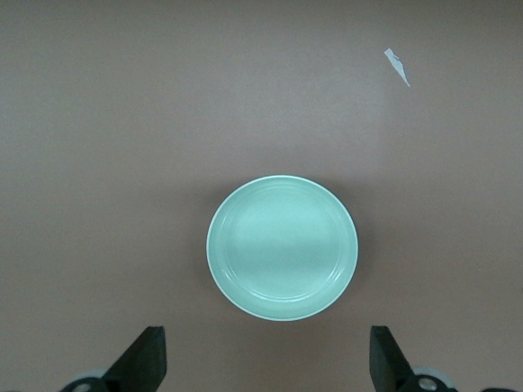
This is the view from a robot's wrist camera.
The axial distance from the jaws to the green plate seen at (281, 249) is 31 centimeters.
